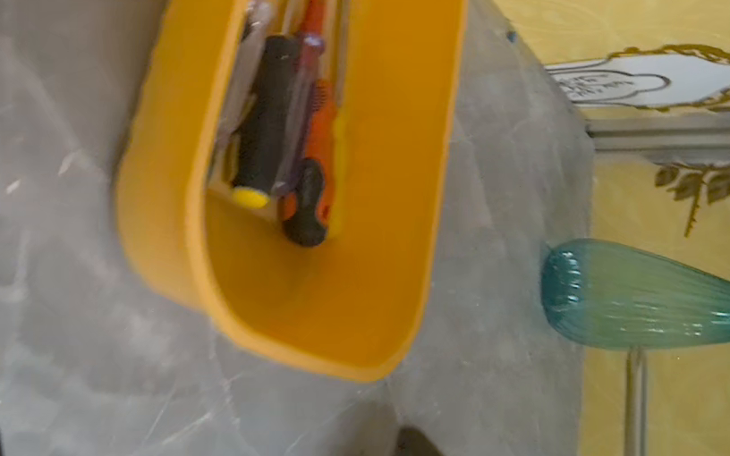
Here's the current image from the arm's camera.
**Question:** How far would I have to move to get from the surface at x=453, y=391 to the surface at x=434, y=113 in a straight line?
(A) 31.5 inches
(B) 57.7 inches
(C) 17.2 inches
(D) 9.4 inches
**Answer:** D

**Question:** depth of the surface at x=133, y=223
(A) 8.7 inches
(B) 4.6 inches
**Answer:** A

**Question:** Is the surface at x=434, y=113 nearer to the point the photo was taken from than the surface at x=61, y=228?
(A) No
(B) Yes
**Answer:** A

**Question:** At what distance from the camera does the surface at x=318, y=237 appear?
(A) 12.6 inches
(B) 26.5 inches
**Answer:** A

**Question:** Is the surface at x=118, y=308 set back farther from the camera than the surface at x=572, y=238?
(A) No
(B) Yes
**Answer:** A

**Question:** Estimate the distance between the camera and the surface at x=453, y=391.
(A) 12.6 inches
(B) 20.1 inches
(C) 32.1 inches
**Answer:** B

